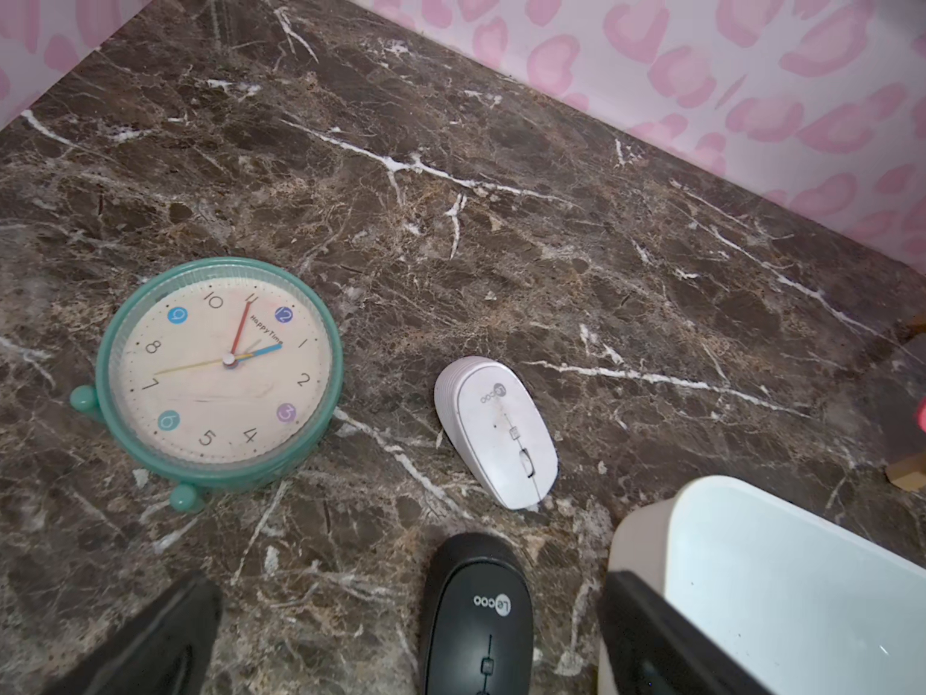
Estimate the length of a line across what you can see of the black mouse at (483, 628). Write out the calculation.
Actual span ≈ 5.9 cm
Edge pixels: (419, 628), (533, 628)
Span in pixels = 533 - 419 = 114 px
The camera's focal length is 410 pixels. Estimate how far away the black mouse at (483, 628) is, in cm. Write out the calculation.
Distance from the camera = focal length × actual span / span in pixels = 410 × 5.9 / 114 = 21.2 cm
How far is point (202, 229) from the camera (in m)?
0.290
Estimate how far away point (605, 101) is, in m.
0.473
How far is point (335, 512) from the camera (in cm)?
23.6
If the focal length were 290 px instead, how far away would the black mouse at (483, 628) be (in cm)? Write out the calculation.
Distance from the camera = focal length × actual span / span in pixels = 290 × 5.9 / 114 = 15.0 cm
